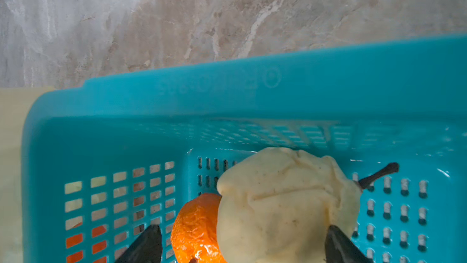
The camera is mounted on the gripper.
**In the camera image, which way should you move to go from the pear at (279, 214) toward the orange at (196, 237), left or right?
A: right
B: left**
B

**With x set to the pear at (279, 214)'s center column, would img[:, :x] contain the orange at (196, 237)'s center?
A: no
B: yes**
B

